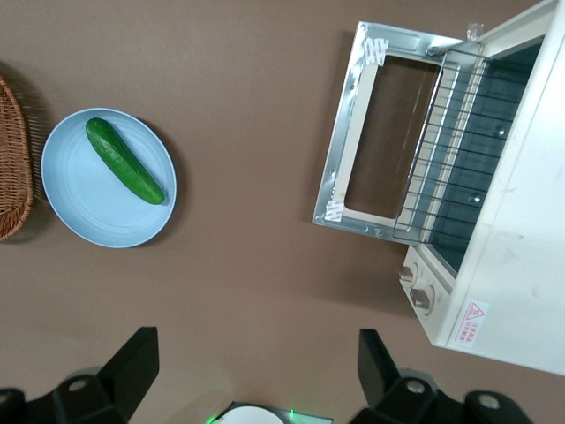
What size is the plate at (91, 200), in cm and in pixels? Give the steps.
Physical size ≈ 22.5 cm
Edges: (71, 115), (146, 240)
Size in the image = √((146 − 71)² + (240 − 115)²) = 146 px
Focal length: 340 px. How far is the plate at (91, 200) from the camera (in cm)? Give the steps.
Distance = focal length × physical size / size in the image = 340 × 22.5 / 146 = 52.4 cm
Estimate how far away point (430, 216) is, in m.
0.505
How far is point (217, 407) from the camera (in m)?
0.668
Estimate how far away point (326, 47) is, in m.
0.500
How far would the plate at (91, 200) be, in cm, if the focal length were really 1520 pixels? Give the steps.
Distance = focal length × physical size / size in the image = 1520 × 22.5 / 146 = 234.2 cm
